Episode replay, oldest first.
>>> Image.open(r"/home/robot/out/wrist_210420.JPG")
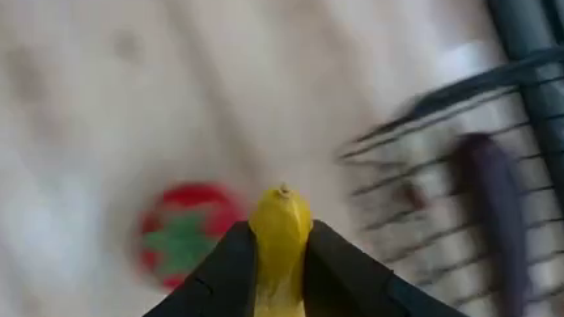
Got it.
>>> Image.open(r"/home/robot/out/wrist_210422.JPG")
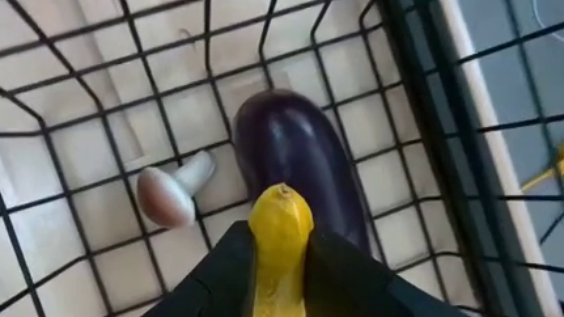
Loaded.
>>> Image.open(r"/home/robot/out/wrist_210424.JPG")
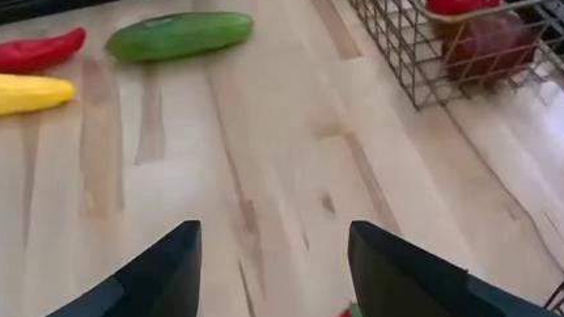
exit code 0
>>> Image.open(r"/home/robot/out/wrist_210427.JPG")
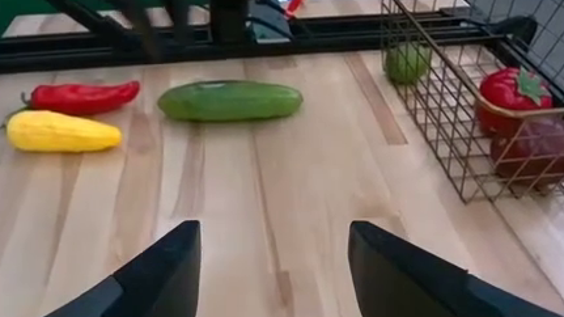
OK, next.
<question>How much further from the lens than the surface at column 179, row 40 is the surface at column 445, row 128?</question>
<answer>Roughly 18.8 cm.</answer>
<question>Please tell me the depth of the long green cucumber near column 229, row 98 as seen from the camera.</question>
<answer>Roughly 47.1 cm.</answer>
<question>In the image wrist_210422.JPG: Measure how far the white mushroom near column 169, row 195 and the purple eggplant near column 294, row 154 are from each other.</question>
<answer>Roughly 5.1 cm.</answer>
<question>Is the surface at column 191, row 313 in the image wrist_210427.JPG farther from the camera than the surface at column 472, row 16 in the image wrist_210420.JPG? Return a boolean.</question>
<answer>False</answer>
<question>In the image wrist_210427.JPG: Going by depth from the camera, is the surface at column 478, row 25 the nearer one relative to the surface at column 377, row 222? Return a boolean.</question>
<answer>False</answer>
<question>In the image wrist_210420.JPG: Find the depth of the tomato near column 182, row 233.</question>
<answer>Roughly 22.2 cm.</answer>
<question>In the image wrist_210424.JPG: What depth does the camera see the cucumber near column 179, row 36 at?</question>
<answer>Roughly 45.5 cm.</answer>
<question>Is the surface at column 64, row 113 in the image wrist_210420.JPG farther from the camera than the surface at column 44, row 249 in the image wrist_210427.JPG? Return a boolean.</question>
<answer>False</answer>
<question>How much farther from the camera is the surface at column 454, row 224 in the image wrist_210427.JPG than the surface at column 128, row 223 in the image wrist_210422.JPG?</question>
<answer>20.9 cm.</answer>
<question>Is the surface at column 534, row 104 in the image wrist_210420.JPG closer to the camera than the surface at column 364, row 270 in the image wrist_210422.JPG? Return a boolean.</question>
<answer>False</answer>
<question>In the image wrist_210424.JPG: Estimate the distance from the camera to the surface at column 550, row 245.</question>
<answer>Roughly 33.6 cm.</answer>
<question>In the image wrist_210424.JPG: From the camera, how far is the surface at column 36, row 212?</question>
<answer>Roughly 36.3 cm.</answer>
